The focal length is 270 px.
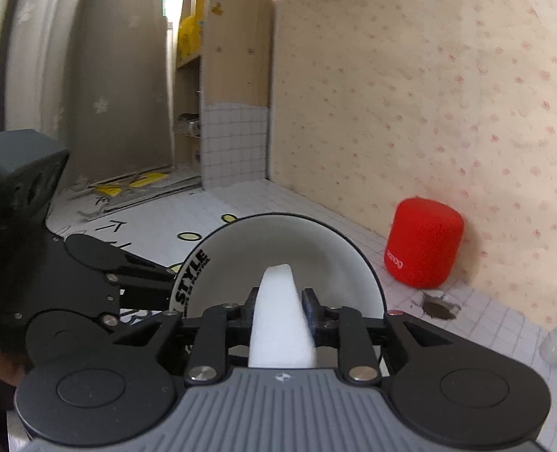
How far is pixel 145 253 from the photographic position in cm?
29.4

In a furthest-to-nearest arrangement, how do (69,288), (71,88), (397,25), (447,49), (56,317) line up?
(71,88) → (397,25) → (447,49) → (69,288) → (56,317)

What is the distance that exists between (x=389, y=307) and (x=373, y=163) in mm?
196

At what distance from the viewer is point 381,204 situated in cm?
35.0

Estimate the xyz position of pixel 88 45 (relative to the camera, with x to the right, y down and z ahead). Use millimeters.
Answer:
(-409, -386, 382)

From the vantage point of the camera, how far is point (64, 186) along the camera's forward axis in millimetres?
485

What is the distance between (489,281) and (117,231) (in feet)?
1.551

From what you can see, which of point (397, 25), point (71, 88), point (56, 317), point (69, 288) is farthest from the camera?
point (71, 88)

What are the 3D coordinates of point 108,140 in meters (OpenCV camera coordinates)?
(-0.387, -0.195, 0.517)

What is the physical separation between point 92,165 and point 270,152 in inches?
16.19

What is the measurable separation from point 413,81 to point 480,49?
9.4cm

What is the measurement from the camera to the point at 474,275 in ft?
0.819

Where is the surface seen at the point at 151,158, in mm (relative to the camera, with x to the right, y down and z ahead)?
(-310, -165, 606)

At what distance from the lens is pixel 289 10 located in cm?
37.6

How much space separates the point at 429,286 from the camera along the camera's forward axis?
0.248m

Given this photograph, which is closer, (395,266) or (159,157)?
(395,266)

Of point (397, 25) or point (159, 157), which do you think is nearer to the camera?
point (397, 25)

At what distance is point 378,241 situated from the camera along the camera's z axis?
345 millimetres

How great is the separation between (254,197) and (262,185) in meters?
0.069

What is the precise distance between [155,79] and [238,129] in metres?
0.271

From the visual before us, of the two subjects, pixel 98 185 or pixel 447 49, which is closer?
pixel 447 49

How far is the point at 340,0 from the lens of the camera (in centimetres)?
28.9

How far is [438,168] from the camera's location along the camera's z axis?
265 mm
